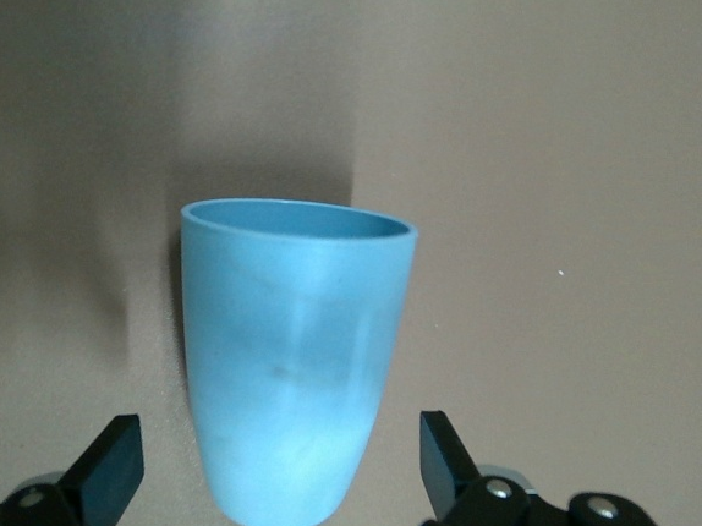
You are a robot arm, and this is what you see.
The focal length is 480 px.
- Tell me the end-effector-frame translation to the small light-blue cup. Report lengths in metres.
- 0.006 metres right, then 0.054 metres up, then 0.029 metres back
